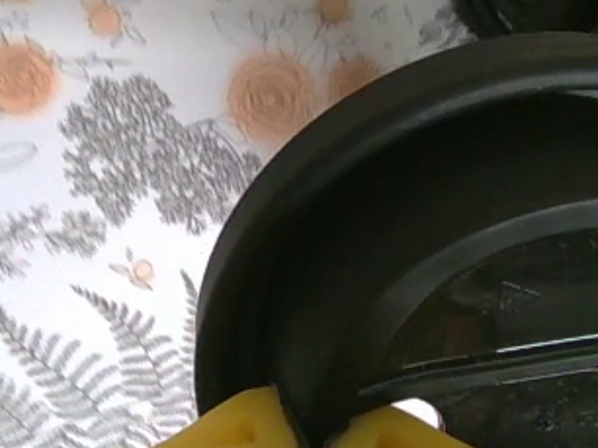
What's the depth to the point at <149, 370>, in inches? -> 12.2 inches.
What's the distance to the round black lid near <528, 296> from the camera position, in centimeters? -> 8.8 centimeters.
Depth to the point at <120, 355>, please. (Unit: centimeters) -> 30.5 centimeters.
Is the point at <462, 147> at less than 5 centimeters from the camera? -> No.
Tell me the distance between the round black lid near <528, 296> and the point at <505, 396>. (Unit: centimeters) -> 1.7 centimeters.
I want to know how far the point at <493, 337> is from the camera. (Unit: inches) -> 3.5 inches.
